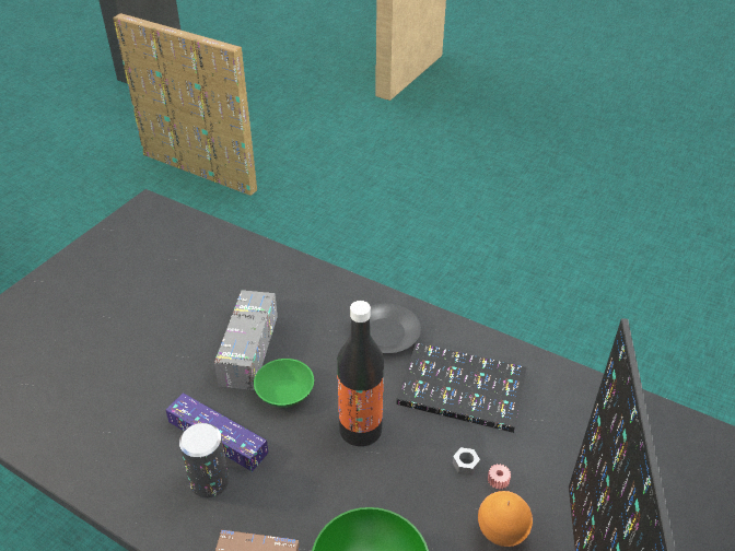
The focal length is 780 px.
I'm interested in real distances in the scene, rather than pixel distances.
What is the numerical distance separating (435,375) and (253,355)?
0.342 metres

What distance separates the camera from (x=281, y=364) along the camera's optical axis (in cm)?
146.2

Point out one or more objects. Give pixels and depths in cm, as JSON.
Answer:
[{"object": "plate", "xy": [393, 327], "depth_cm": 156.7}, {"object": "bowl", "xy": [283, 382], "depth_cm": 145.7}, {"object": "bottle", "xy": [360, 382], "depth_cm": 124.0}, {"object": "gear", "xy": [499, 476], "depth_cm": 131.1}]

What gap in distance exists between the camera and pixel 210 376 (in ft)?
4.827

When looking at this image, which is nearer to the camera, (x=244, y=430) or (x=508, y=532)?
(x=508, y=532)

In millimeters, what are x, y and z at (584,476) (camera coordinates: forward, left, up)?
(1075, -296, -275)

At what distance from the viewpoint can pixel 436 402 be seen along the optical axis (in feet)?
4.623

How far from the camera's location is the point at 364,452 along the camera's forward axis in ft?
4.418

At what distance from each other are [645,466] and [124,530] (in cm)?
82.6

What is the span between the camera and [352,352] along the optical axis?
1221 millimetres

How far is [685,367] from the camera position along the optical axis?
8.577ft

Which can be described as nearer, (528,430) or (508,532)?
(508,532)

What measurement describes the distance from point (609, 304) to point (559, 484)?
1.651 m

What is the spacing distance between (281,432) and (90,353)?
1.434ft

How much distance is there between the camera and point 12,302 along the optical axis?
5.318 ft

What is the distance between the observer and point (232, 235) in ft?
5.878

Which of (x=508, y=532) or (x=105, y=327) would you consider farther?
(x=105, y=327)

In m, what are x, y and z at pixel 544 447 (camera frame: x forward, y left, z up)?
(1.358, -0.305, -0.298)
